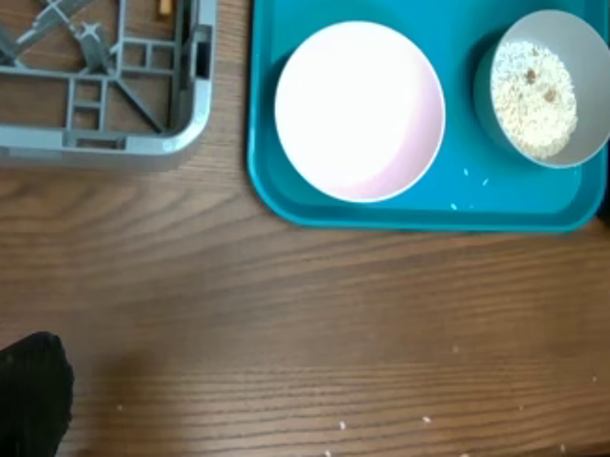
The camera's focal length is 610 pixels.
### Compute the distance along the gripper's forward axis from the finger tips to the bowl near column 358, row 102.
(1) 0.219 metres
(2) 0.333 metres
2

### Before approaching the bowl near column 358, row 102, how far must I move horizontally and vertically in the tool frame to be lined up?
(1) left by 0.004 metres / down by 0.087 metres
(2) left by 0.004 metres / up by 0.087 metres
1

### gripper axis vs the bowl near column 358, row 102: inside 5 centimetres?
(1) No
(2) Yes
1

